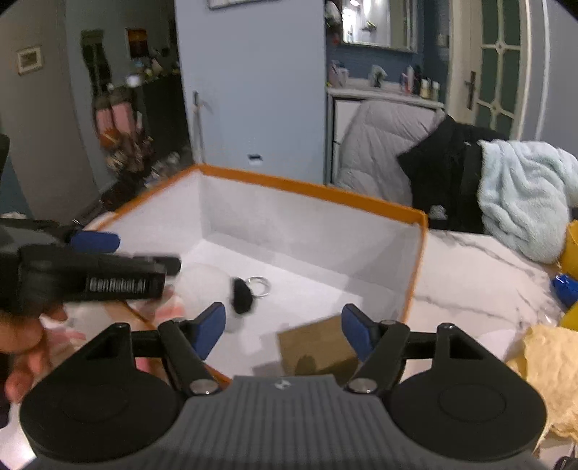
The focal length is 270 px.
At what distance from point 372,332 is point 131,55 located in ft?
11.139

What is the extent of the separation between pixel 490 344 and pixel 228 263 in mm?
328

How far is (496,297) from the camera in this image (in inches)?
11.09

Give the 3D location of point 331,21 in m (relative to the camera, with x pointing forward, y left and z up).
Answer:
(1.229, -0.286, 1.367)

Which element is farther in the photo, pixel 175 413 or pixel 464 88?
pixel 464 88

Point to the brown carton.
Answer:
(318, 349)

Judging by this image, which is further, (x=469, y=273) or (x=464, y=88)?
(x=464, y=88)

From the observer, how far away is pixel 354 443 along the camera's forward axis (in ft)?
0.125

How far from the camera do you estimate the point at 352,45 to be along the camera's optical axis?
157.4cm

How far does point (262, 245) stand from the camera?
0.358 metres

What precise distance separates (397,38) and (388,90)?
1.661 ft

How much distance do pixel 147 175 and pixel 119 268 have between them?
2.752 metres

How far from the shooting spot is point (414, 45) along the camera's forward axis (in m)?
1.499

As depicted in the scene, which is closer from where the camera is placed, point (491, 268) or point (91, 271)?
point (91, 271)

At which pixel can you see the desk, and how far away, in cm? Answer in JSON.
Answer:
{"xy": [480, 274], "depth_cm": 31.8}

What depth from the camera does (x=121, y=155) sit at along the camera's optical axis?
216.3 cm

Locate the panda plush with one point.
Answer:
[213,285]

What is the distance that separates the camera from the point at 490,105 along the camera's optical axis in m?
0.983

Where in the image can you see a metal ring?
(259,285)

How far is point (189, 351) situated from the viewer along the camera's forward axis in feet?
0.236

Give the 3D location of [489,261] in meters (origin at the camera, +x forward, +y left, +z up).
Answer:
(0.338, -0.323, -0.028)
